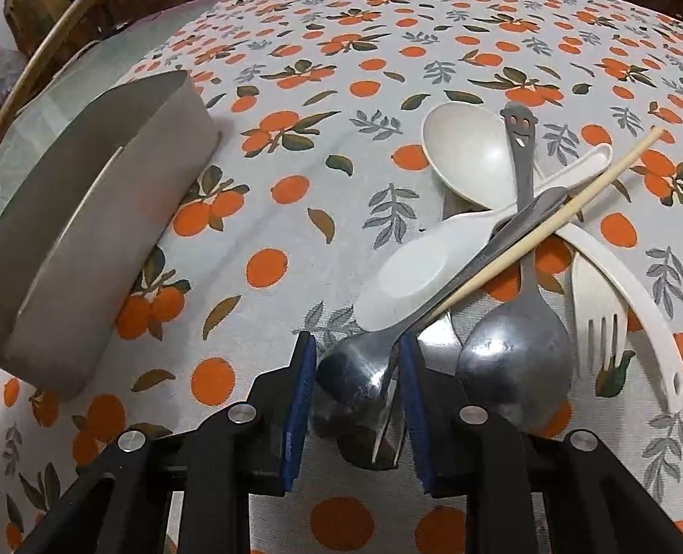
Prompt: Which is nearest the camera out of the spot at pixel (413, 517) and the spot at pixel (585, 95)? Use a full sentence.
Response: Of the spot at pixel (413, 517) and the spot at pixel (585, 95), the camera is closer to the spot at pixel (413, 517).

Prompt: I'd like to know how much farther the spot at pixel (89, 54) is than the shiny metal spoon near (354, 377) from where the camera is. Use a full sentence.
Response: Along the viewing axis, the spot at pixel (89, 54) lies beyond the shiny metal spoon near (354, 377) by 52.5 cm.

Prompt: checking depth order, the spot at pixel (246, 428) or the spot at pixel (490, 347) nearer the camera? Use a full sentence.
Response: Of the two, the spot at pixel (246, 428) and the spot at pixel (490, 347), the one nearest the camera is the spot at pixel (246, 428).

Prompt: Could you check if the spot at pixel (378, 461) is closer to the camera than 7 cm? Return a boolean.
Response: False

